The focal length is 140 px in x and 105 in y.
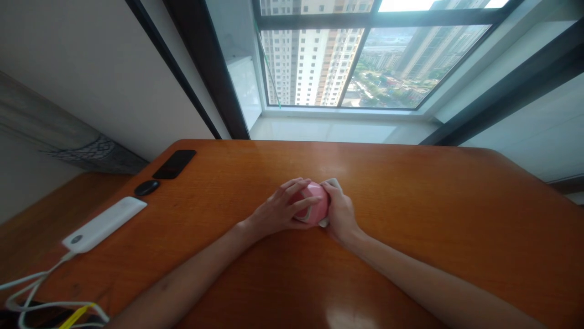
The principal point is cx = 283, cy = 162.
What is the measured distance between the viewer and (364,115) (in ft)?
6.256

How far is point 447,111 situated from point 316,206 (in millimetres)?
2458

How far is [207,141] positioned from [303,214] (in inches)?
21.71

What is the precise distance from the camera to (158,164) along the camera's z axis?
510 mm

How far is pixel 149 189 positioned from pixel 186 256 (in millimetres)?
282

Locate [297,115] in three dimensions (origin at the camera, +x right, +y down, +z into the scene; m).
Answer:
(0.200, -0.870, 1.985)

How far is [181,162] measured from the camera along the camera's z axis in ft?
1.675

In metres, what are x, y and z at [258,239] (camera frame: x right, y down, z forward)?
(-0.049, 0.206, 0.287)

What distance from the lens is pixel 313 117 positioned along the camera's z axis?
1954 mm

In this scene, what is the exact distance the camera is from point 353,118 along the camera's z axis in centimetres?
191.7

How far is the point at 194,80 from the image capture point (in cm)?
42.2

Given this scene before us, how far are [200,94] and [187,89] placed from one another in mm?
48

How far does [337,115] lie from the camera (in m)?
1.887

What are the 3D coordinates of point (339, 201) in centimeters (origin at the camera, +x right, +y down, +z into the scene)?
(10.2, 9.1, 25.3)

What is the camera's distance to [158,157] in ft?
1.771

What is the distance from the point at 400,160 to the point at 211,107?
2.353ft

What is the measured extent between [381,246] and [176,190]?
0.524 meters

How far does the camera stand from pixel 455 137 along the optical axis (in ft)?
1.979
